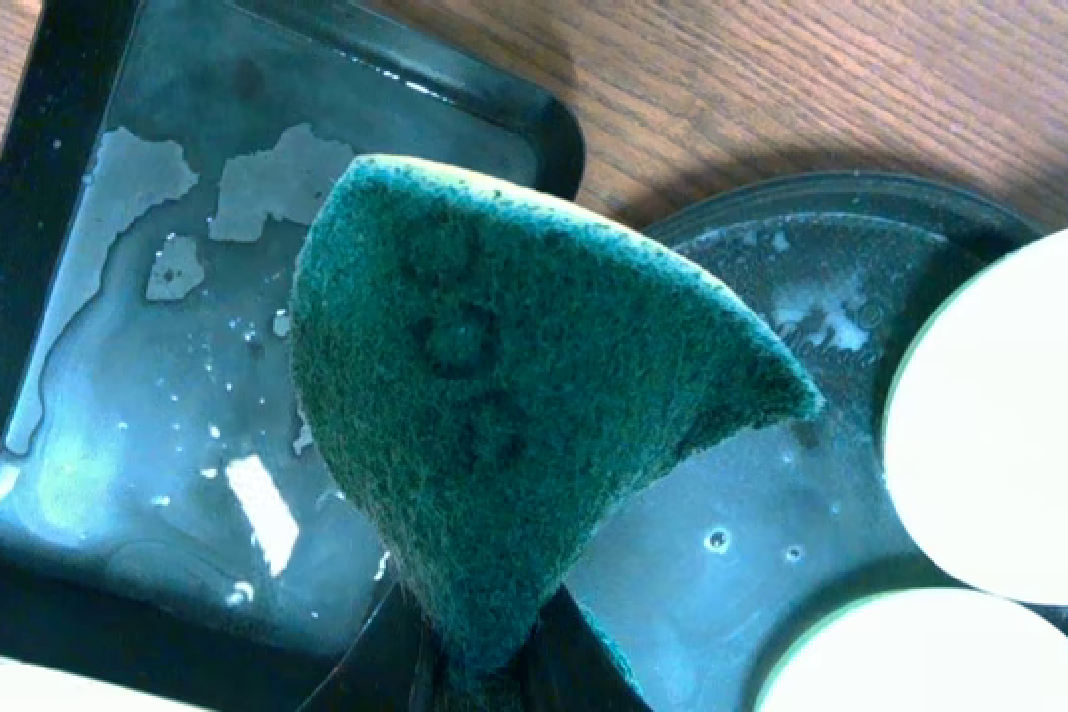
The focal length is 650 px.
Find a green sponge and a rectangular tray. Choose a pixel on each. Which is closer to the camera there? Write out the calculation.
Green sponge: at (533, 356), depth ≈ 6.7 cm
Rectangular tray: at (131, 546), depth ≈ 27.8 cm
Depths: 6.7 < 27.8
Answer: green sponge
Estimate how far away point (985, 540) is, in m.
0.320
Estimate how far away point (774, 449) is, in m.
0.306
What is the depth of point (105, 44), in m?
0.238
